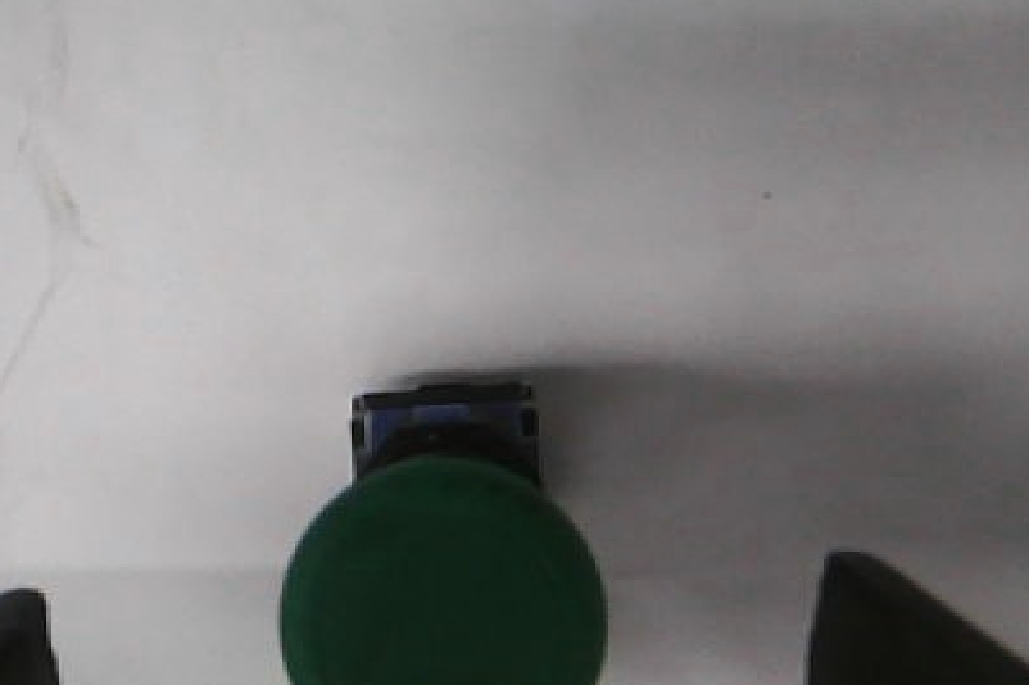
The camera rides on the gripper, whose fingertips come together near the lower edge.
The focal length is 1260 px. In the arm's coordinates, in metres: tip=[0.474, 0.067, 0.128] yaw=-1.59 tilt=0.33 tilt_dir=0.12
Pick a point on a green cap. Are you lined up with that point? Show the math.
Green cap: pixel (445, 614)
Spot straight below the gripper: (462, 589)
Gap right in the picture ≈ -0.002 m
Gap up in the picture ≈ -0.003 m
Picture right, in the arm's axes = (cos(yaw), sin(yaw)) = (cos(-1.59), sin(-1.59)) = (-0.019, -1.000)
Picture up, in the arm's axes = (-sin(yaw), cos(yaw)) = (1.000, -0.019)
Move = gap right × picture right + gap up × picture up = -0.002 × (-0.019, -1.000) + (-0.003) × (1.000, -0.019) = (-0.003, 0.002) m
Goal = tip + move = (0.474, 0.067) + (-0.003, 0.002) = (0.471, 0.069) m
Length of the move = √((-0.003)² + 0.002²) = 0.004 m
Lined up (within 0.02 m)? 0.004 < 0.02, so yes
